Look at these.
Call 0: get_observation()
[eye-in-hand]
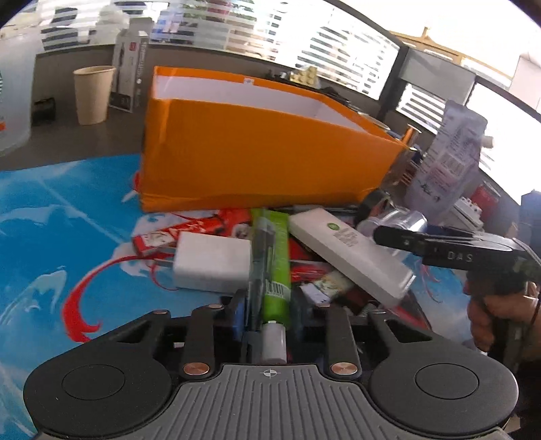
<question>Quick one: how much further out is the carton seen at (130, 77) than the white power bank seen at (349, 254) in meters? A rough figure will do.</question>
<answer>0.12</answer>
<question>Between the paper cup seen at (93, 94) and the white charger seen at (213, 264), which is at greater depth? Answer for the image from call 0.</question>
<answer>paper cup</answer>
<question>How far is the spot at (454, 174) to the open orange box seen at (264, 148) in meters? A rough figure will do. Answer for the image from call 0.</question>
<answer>0.31</answer>
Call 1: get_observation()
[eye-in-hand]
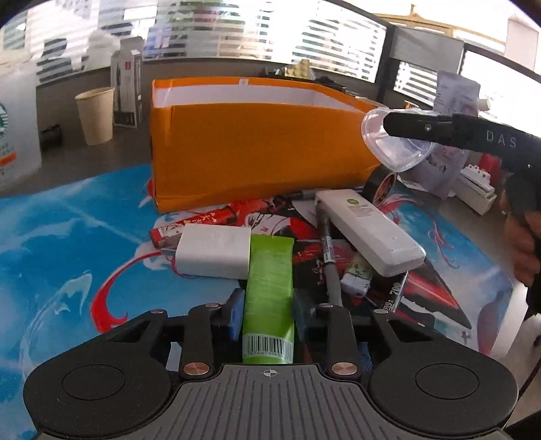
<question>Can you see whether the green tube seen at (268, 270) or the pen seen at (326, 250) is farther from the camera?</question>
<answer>pen</answer>
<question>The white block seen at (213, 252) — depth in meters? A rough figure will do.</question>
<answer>0.17</answer>
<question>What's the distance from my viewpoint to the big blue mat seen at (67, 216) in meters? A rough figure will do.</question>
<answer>0.20</answer>
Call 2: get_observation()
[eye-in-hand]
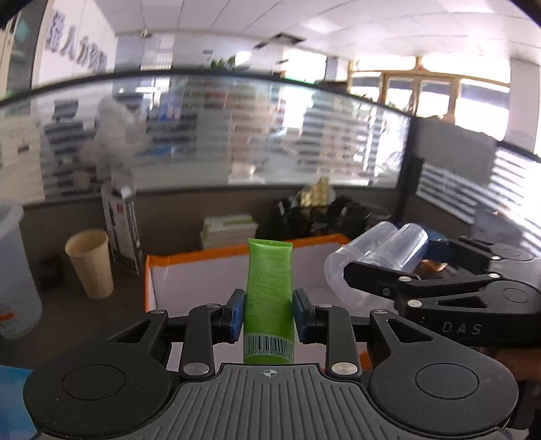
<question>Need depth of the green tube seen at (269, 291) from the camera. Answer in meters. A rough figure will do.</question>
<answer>0.13</answer>
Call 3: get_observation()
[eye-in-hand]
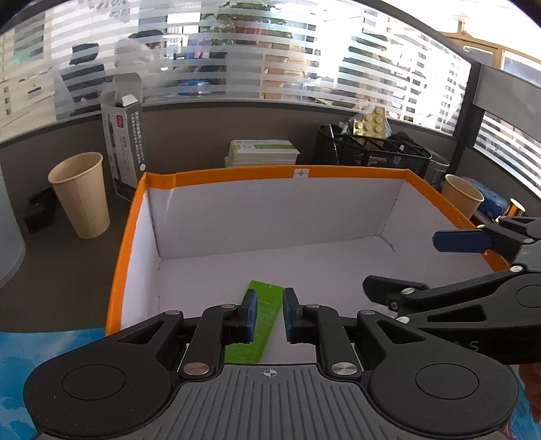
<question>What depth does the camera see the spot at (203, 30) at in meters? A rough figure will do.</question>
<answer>0.25</answer>
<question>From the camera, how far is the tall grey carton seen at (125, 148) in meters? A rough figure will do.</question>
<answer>0.26</answer>
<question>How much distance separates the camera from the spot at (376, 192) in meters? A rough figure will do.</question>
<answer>0.27</answer>
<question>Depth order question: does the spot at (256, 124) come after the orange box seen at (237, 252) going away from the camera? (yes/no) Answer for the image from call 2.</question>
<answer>Yes</answer>
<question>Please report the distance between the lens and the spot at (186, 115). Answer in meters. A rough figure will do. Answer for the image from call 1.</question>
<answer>0.18</answer>
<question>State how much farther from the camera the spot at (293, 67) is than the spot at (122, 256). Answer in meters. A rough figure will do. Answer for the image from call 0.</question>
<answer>0.33</answer>
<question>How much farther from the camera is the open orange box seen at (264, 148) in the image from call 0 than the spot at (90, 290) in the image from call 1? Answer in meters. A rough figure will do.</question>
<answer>0.06</answer>
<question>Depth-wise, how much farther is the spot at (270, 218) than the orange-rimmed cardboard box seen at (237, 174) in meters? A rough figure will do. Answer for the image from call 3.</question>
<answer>0.04</answer>
